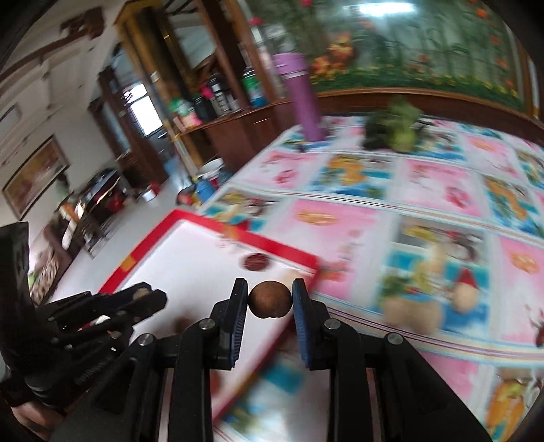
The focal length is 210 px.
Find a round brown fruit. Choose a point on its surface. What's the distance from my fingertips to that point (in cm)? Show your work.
Where the fingertips would meet: pixel (271, 287), depth ≈ 12.9 cm
Round brown fruit: pixel (270, 299), depth ≈ 11.1 cm
Forward = object depth - fingertip depth = 11.1 - 12.9 = -1.8 cm
Right of the fingertips ≈ 0.0 cm
Down from the fingertips ≈ 0.2 cm
Straight-line distance = √(forward² + right² + down²) = √((-1.8)² + 0.0² + 0.2²) = 1.8 cm
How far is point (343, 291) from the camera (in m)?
0.18
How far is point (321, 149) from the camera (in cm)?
40.3
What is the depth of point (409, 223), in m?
0.20
